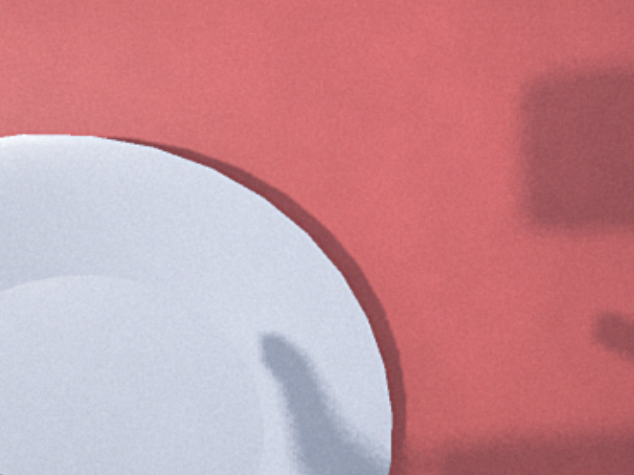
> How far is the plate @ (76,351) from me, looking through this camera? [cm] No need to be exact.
It's roughly 18 cm from the lens.
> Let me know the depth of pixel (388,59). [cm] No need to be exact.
Close to 18 cm.
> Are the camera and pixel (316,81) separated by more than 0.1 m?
yes
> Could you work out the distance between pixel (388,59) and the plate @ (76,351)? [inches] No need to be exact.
Estimated: 6 in.
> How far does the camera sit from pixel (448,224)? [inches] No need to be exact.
About 8 in.
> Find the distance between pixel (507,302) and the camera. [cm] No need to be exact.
20 cm, roughly.
